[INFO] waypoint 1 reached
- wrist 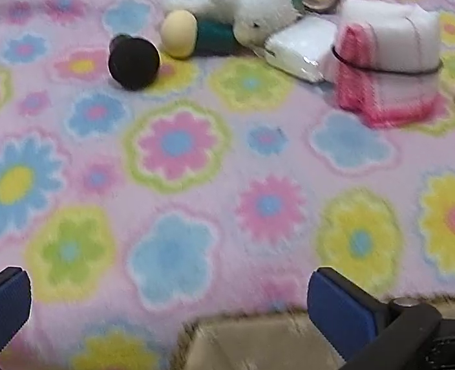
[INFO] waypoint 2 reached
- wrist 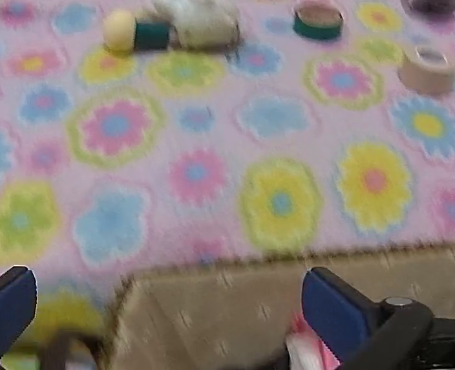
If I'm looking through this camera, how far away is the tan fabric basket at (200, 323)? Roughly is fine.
About 27cm from the camera.
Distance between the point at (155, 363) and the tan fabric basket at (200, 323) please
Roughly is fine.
The distance is about 4cm.
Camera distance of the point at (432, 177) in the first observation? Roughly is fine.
Roughly 28cm.
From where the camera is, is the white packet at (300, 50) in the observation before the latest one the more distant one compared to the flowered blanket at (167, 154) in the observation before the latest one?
Yes.
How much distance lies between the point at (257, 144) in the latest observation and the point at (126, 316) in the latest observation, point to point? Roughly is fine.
It comes to 14cm.
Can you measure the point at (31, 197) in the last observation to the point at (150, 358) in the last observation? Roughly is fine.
roughly 13cm
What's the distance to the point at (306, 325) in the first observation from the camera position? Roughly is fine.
Close to 24cm.
